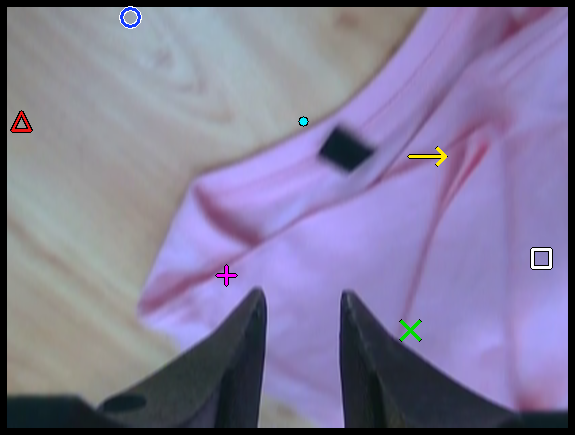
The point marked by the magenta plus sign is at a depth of 10.5 inches.
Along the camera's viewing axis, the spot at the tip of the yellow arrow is 9.1 inches out.
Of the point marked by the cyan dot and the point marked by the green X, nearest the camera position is the point marked by the cyan dot.
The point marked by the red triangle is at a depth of 9.6 inches.
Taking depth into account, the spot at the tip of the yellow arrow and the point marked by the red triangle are 7.5 inches apart.
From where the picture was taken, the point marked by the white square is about 9.8 inches away.
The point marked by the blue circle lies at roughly 8.6 inches from the camera.
